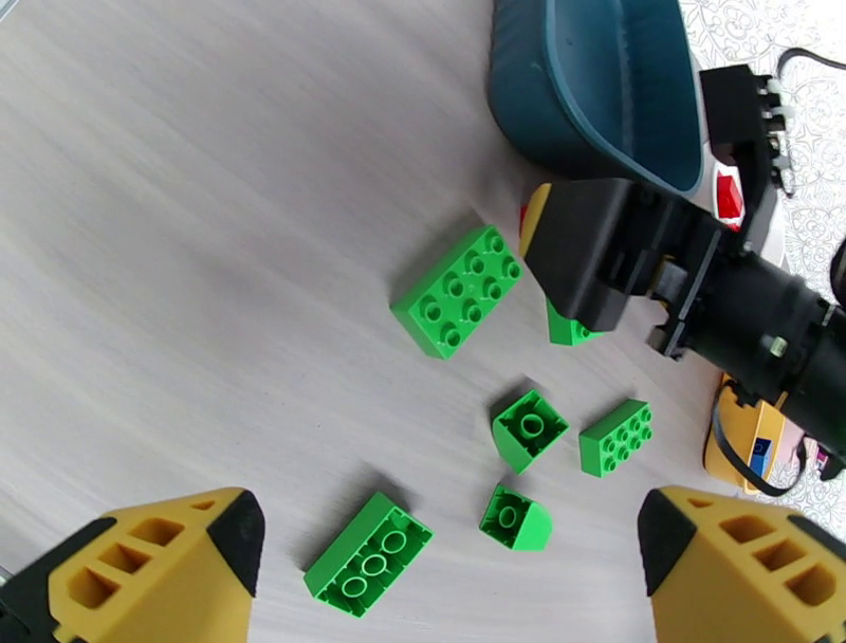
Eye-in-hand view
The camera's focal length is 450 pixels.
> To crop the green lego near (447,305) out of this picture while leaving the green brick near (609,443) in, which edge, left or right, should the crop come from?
left
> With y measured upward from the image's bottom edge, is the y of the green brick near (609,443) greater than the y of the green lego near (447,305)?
no
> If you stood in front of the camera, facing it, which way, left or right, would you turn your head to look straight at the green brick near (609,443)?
left
